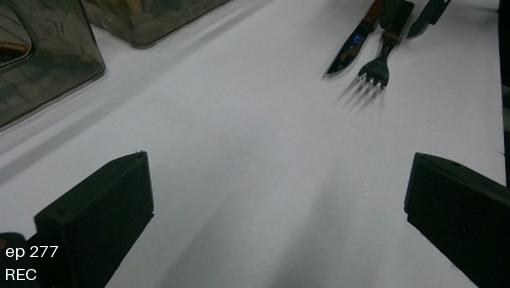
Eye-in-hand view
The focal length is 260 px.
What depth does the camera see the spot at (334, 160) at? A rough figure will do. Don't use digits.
sixteen centimetres
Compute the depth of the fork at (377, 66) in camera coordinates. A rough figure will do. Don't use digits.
twenty-two centimetres
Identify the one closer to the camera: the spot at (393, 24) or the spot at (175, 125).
the spot at (175, 125)
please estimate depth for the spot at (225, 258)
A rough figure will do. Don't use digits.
twelve centimetres
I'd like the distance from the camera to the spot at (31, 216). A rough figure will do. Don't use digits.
twelve centimetres
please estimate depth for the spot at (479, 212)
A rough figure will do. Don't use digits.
six centimetres
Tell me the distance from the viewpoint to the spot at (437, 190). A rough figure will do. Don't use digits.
seven centimetres
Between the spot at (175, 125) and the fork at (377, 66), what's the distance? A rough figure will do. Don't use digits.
seventeen centimetres
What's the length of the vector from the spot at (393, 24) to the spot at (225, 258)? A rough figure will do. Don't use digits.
twenty-seven centimetres
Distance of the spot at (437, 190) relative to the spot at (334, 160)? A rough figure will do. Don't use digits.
nine centimetres
